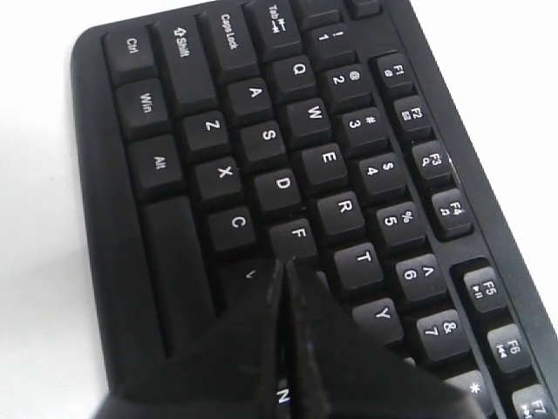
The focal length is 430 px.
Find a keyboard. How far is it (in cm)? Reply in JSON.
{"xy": [253, 133], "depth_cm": 15.8}
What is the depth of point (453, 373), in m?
0.138
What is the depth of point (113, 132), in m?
0.160
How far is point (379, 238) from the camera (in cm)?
14.9
